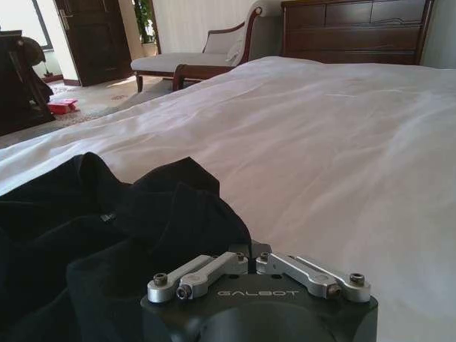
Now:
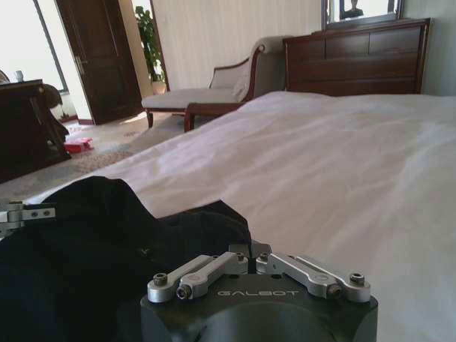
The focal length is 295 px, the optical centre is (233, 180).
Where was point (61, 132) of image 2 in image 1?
[44, 91]
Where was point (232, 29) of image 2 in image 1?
out of view
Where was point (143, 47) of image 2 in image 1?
[134, 4]
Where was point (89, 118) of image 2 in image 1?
[75, 78]
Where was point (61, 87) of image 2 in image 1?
[44, 43]
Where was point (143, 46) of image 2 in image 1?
[134, 3]
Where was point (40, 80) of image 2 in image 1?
[20, 32]
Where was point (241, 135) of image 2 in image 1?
[228, 95]
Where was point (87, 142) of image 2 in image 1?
[72, 104]
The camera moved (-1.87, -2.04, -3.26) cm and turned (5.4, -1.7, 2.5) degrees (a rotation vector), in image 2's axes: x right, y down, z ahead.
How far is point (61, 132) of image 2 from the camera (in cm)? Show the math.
Same point in image 1: (44, 91)
Lens distortion: small
Without the rotation = (44, 91) rotated by (-5.4, 1.7, -2.5) degrees = (57, 130)
Parallax in x = 57 − 61 = -4 px, too small to triangulate
Estimated depth ≈ 325.6 cm
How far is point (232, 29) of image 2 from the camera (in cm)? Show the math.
Same point in image 1: out of view, so can't triangulate
Estimated depth ≈ 338.5 cm
